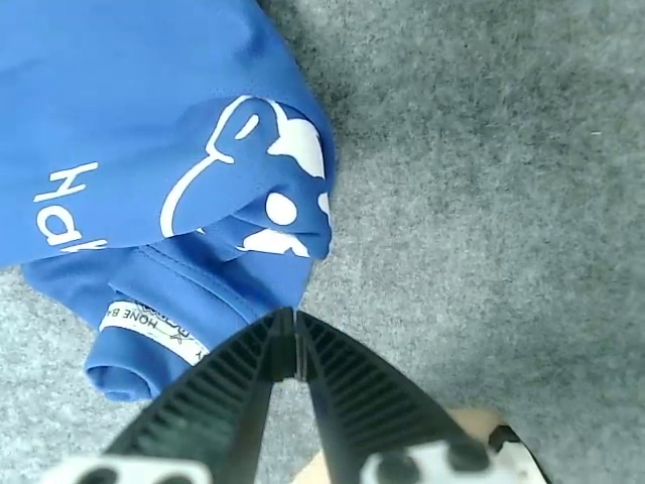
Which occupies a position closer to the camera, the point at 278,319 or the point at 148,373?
the point at 278,319

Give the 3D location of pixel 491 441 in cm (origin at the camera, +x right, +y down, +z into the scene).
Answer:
(9.0, 10.4, 24.0)

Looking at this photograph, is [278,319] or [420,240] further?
[420,240]

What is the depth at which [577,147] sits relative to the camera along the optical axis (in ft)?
0.63

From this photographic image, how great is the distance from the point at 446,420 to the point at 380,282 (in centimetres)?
12.7

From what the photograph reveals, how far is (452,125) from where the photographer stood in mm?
192

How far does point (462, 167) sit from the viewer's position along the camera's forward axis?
7.72 inches

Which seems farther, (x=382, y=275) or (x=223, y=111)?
(x=382, y=275)

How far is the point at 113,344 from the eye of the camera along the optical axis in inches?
6.93

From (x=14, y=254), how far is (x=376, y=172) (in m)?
0.14

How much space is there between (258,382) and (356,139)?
12.3 centimetres

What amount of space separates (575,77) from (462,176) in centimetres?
5.8

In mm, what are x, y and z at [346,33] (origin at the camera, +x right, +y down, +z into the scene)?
(10, -84, 183)

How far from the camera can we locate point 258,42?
0.15 metres

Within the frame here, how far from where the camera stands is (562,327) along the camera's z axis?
0.21m

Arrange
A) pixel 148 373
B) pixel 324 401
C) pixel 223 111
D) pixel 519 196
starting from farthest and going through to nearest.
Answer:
pixel 519 196 → pixel 148 373 → pixel 223 111 → pixel 324 401

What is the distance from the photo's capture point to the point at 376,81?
0.19m

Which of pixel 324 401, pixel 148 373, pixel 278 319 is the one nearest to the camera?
pixel 324 401

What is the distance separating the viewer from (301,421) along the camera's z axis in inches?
9.13

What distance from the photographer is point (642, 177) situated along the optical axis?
19.4 centimetres

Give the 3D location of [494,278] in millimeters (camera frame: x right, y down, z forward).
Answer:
(80, 17, 210)

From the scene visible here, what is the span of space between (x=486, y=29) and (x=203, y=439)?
17.7 centimetres

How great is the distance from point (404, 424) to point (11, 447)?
259 mm
